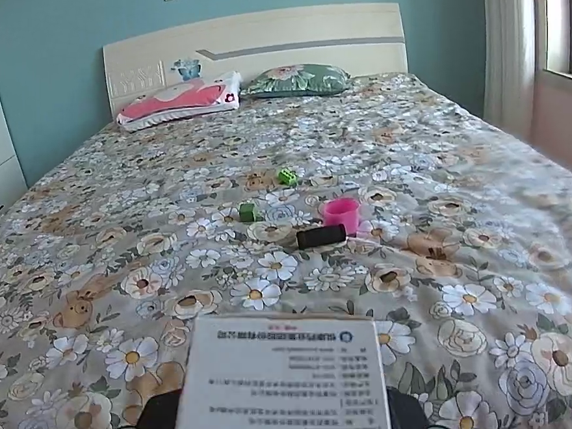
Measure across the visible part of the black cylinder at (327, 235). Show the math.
Real size ≈ 8.9 cm
Edge pixels: (296, 241), (346, 232)
Size in pixels = sqrt((346 - 296)^2 + (241 - 232)^2) = 51 px
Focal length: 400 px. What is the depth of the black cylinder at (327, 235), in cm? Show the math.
Depth = focal length * real size / size in pixels = 400 * 8.9 / 51 = 69.8 cm
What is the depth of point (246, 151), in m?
1.260
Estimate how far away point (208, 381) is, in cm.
7.8
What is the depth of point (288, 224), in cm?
77.9
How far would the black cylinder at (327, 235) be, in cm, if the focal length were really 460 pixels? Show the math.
Depth = focal length * real size / size in pixels = 460 * 8.9 / 51 = 80.3 cm
